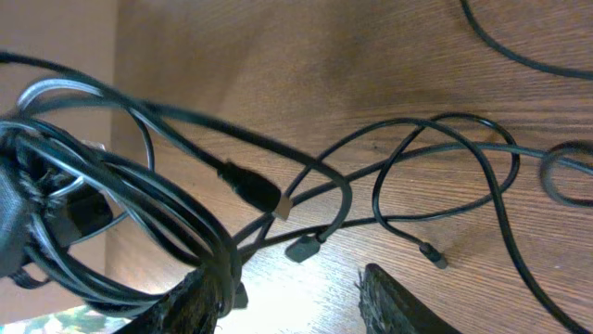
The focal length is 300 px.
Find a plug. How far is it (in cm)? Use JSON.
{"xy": [429, 250], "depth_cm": 20.5}
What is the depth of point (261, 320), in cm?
33.4
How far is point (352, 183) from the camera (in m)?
0.255
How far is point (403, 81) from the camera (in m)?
0.226
